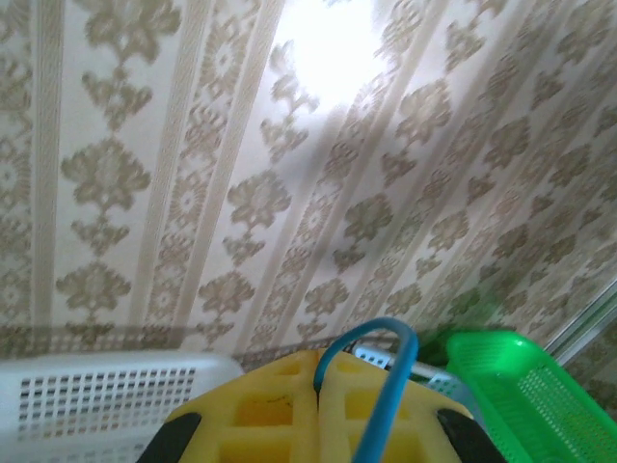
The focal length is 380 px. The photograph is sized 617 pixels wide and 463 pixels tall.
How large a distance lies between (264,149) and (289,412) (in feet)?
1.015

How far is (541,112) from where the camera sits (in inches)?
17.54

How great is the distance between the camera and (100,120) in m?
0.296

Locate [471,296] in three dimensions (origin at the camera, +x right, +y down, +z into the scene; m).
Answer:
(0.279, 0.112, 0.651)

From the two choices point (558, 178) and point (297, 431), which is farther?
point (558, 178)

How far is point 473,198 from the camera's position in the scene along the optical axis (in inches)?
19.61

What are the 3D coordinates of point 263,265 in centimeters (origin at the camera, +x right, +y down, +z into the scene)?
(-5.7, 4.0, 44.8)

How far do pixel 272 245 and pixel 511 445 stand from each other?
43.7 cm

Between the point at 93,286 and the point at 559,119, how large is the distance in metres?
0.575

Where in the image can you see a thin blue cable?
(390,395)

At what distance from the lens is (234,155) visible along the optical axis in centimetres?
35.2

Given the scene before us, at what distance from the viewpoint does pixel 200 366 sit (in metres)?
0.430

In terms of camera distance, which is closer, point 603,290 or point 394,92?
point 394,92

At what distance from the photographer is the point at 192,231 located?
386 millimetres

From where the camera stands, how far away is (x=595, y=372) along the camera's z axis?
0.848m

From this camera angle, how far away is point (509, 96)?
0.416 m

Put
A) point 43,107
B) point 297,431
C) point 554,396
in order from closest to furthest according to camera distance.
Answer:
point 297,431, point 43,107, point 554,396

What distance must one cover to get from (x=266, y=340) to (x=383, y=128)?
32.8 cm
